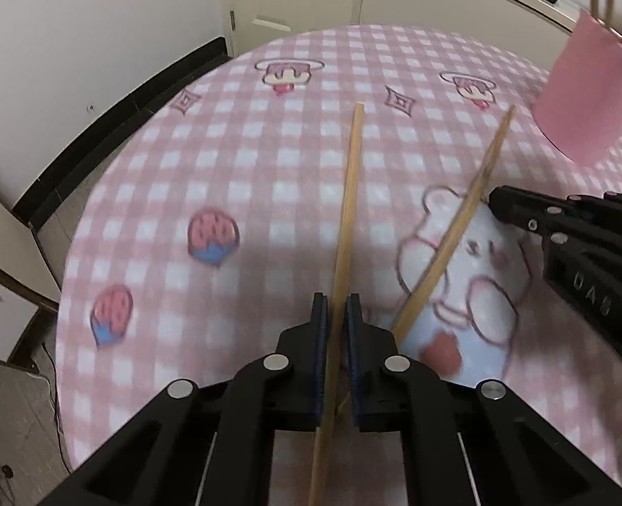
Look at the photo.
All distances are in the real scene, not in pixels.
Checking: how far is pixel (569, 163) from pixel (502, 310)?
approximately 6.0 inches

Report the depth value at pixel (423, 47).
approximately 9.2 inches

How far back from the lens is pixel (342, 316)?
approximately 5.1 inches

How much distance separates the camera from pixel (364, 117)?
approximately 7.3 inches

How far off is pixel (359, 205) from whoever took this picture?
approximately 6.1 inches

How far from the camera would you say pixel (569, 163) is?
approximately 6.9 inches

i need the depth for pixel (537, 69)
approximately 9.5 inches

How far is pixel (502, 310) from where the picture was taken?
approximately 5.1 inches

